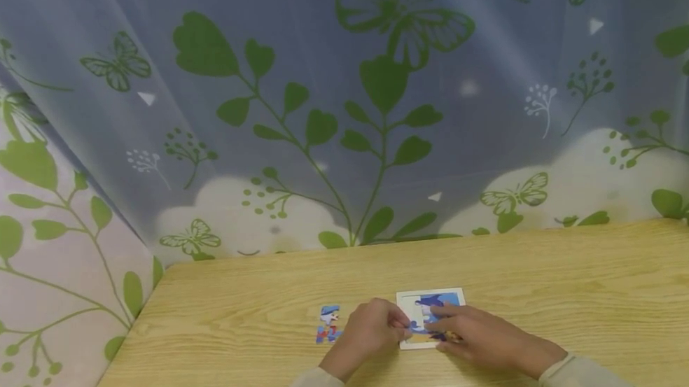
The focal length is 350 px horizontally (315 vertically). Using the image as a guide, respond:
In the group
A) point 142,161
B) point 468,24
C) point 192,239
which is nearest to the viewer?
point 468,24

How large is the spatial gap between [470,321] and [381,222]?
27.2 centimetres

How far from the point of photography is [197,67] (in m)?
0.50

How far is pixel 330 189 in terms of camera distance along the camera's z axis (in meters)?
0.61

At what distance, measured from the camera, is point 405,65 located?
47.2 centimetres

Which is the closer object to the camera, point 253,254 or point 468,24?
point 468,24

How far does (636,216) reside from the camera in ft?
1.98

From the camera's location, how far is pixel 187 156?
23.17 inches

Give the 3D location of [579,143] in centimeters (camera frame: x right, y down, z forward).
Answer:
(37.2, -8.9, 53.9)

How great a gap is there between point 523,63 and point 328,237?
446 mm

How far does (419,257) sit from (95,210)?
559 millimetres

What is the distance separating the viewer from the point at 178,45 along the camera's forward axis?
0.48 metres

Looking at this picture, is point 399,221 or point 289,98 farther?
point 399,221

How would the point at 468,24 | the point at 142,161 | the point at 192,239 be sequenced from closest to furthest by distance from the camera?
the point at 468,24, the point at 142,161, the point at 192,239

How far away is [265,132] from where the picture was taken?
54.8 cm

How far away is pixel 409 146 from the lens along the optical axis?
21.49 inches

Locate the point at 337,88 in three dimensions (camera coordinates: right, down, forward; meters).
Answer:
(-0.008, -0.160, 0.500)

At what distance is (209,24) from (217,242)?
424 millimetres

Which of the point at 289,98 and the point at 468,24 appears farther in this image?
the point at 289,98

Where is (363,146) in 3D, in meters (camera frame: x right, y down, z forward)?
(0.031, -0.081, 0.554)

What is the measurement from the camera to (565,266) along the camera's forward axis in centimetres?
55.2

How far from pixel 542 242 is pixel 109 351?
755 millimetres

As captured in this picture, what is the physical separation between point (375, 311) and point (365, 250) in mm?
226
